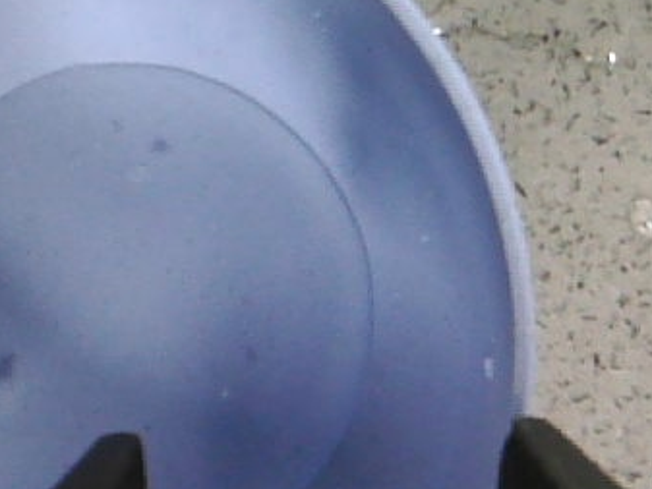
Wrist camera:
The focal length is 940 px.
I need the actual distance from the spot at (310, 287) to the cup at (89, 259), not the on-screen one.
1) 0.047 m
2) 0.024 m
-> 1
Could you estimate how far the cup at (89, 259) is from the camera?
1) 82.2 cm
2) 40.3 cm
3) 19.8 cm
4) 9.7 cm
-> 3
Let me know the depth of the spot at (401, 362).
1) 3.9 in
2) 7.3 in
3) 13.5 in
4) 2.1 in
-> 2
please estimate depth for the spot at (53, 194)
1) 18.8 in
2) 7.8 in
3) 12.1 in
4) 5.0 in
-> 2
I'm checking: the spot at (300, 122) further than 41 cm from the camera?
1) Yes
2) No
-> 2
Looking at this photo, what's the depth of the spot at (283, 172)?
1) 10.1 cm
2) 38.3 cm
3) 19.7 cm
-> 3
